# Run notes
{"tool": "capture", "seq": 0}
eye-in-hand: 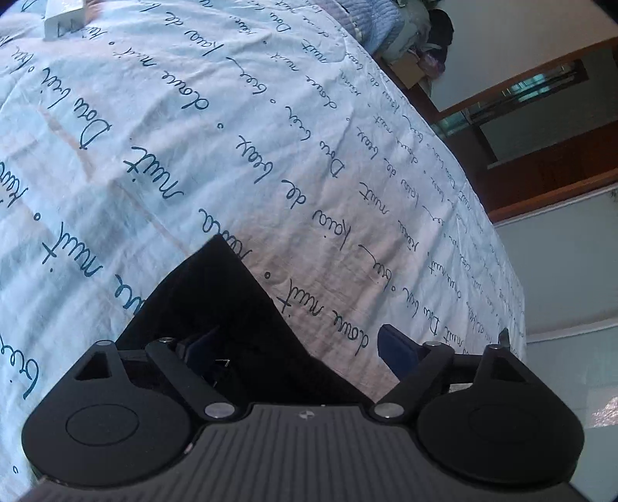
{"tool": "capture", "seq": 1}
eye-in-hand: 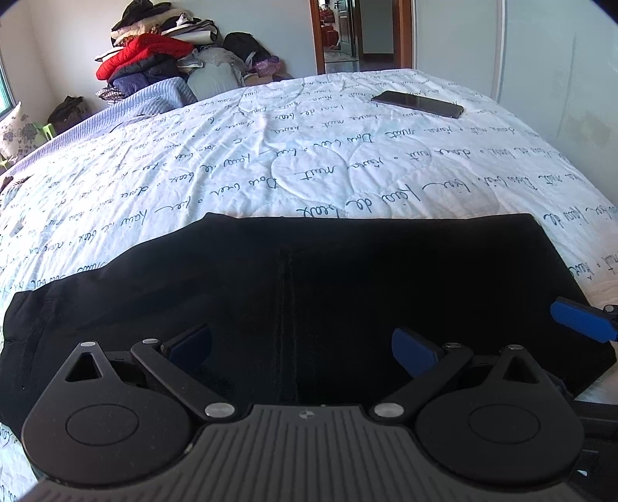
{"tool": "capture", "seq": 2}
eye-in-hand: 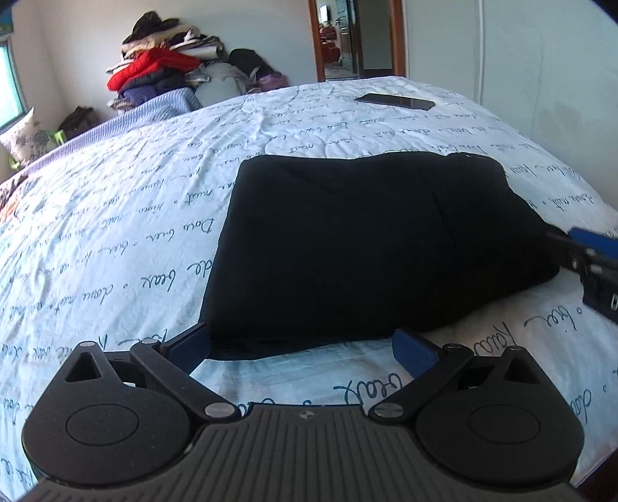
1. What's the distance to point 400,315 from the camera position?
15.6 cm
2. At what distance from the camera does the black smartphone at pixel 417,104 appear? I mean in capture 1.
42.5 cm
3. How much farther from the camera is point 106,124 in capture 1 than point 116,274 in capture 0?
76.3 cm
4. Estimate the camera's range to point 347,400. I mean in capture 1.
14.7 cm
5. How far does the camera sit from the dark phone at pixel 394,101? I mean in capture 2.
51.3 cm
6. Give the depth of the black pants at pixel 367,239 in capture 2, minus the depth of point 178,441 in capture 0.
15.2 cm
